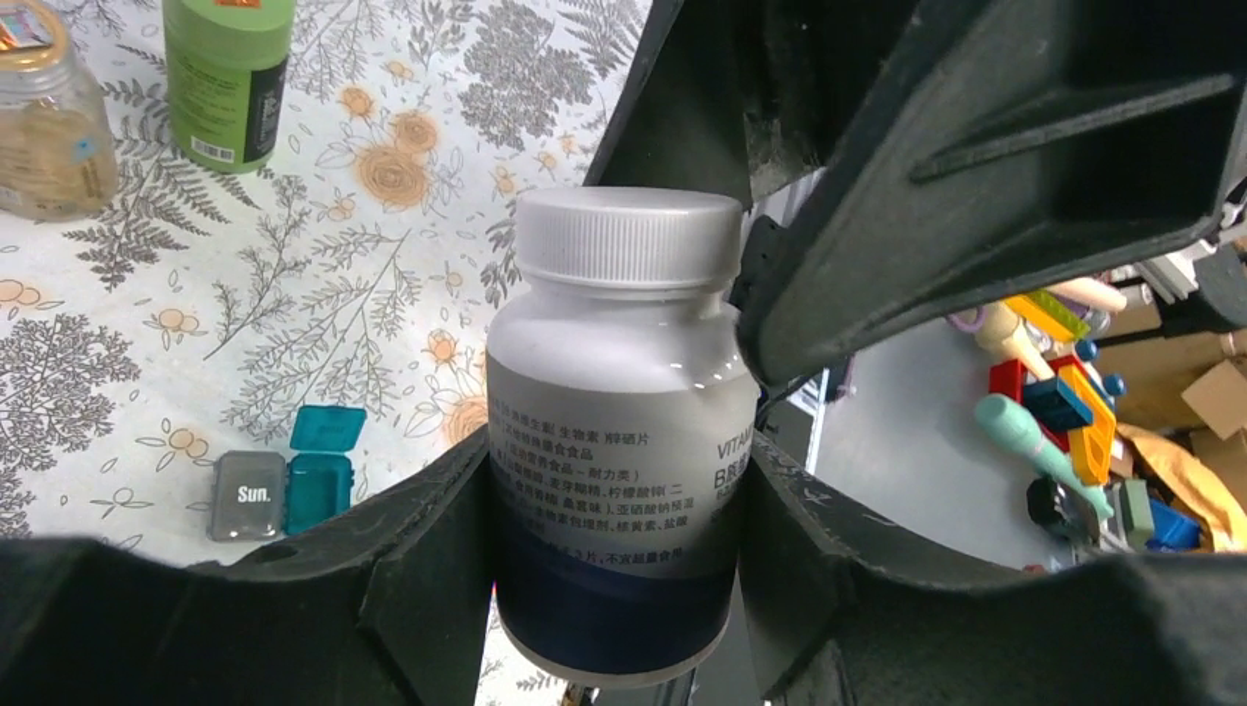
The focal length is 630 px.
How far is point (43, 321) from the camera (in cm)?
28.0
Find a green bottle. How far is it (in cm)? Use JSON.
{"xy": [227, 36], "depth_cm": 26.6}
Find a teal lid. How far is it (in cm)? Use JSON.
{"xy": [327, 425], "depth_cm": 27.8}
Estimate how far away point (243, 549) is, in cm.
28.8
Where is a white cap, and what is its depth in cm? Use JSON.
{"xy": [603, 236], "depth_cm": 9.2}
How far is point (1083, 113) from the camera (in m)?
0.089
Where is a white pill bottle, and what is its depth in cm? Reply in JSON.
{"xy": [621, 381], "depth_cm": 9.4}
